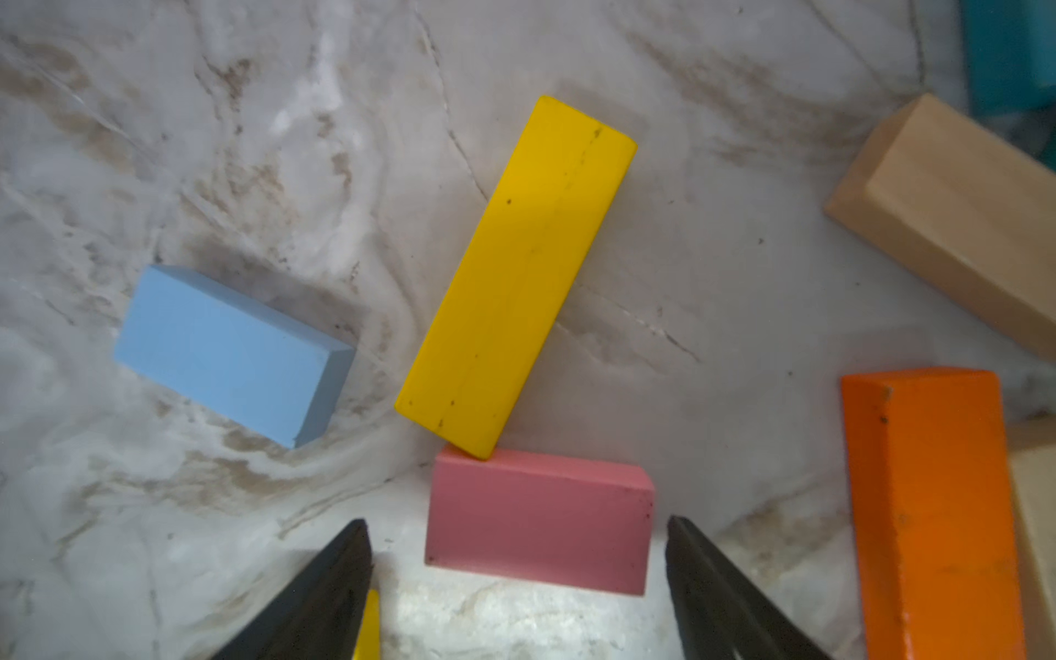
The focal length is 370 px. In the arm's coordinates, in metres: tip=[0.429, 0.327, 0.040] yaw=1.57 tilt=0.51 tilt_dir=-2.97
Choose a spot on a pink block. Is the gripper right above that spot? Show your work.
Pink block: pixel (538, 513)
Going straight down, the gripper lands at: (523, 532)
Error right in the picture: about 0.004 m
Error up in the picture: about 0.005 m
Picture right, in the arm's axes = (cos(yaw), sin(yaw)) = (cos(1.57), sin(1.57)) = (0.001, 1.000)
Picture up, in the arm's axes = (-sin(yaw), cos(yaw)) = (-1.000, 0.001)
Move = error right * picture right + error up * picture up = 0.004 * (0.001, 1.000) + 0.005 * (-1.000, 0.001) = (-0.005, 0.004) m
Target = tip + move = (0.429, 0.327) + (-0.005, 0.004) = (0.424, 0.331) m
Length of the move = sqrt((-0.005)^2 + 0.004^2) = 0.006 m
Lined up (within 0.02 m)? 0.006 < 0.02, so yes
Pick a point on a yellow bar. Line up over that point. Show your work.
Yellow bar: pixel (515, 274)
Going straight down, the gripper lands at: (523, 532)
Error right in the picture: about -0.002 m
Error up in the picture: about 0.064 m
Picture right, in the arm's axes = (cos(yaw), sin(yaw)) = (cos(1.57), sin(1.57)) = (0.001, 1.000)
Picture up, in the arm's axes = (-sin(yaw), cos(yaw)) = (-1.000, 0.001)
Move = error right * picture right + error up * picture up = -0.002 * (0.001, 1.000) + 0.064 * (-1.000, 0.001) = (-0.064, -0.002) m
Target = tip + move = (0.429, 0.327) + (-0.064, -0.002) = (0.365, 0.325) m
Length of the move = sqrt((-0.064)^2 + (-0.002)^2) = 0.064 m
Lined up before the move (within 0.02 m)? 0.064 >= 0.02, so no
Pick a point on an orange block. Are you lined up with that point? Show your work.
Orange block: pixel (936, 513)
Going straight down, the gripper lands at: (523, 532)
Error right in the picture: about 0.105 m
Error up in the picture: about 0.008 m
Picture right, in the arm's axes = (cos(yaw), sin(yaw)) = (cos(1.57), sin(1.57)) = (0.001, 1.000)
Picture up, in the arm's axes = (-sin(yaw), cos(yaw)) = (-1.000, 0.001)
Move = error right * picture right + error up * picture up = 0.105 * (0.001, 1.000) + 0.008 * (-1.000, 0.001) = (-0.008, 0.105) m
Target = tip + move = (0.429, 0.327) + (-0.008, 0.105) = (0.421, 0.432) m
Length of the move = sqrt((-0.008)^2 + 0.105^2) = 0.105 m
Lined up (within 0.02 m)? 0.105 >= 0.02, so no
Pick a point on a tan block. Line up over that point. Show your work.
Tan block: pixel (959, 223)
Going straight down, the gripper lands at: (523, 532)
Error right in the picture: about 0.109 m
Error up in the picture: about 0.076 m
Picture right, in the arm's axes = (cos(yaw), sin(yaw)) = (cos(1.57), sin(1.57)) = (0.001, 1.000)
Picture up, in the arm's axes = (-sin(yaw), cos(yaw)) = (-1.000, 0.001)
Move = error right * picture right + error up * picture up = 0.109 * (0.001, 1.000) + 0.076 * (-1.000, 0.001) = (-0.076, 0.109) m
Target = tip + move = (0.429, 0.327) + (-0.076, 0.109) = (0.353, 0.436) m
Length of the move = sqrt((-0.076)^2 + 0.109^2) = 0.133 m
Lined up before the move (within 0.02 m)? 0.133 >= 0.02, so no
